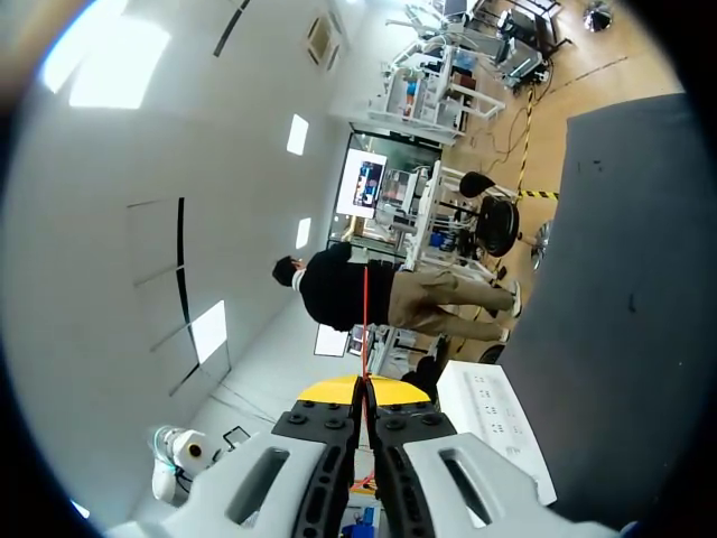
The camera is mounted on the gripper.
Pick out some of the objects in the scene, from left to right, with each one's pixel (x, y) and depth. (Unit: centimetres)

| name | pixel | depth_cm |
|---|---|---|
| white monitor | [329, 342] | 262.2 |
| wall-mounted display screen | [363, 174] | 198.3 |
| white workbench | [379, 354] | 222.7 |
| white workbench | [418, 251] | 178.5 |
| black office chair | [426, 376] | 177.0 |
| white box | [478, 399] | 27.2 |
| black office chair | [497, 226] | 113.3 |

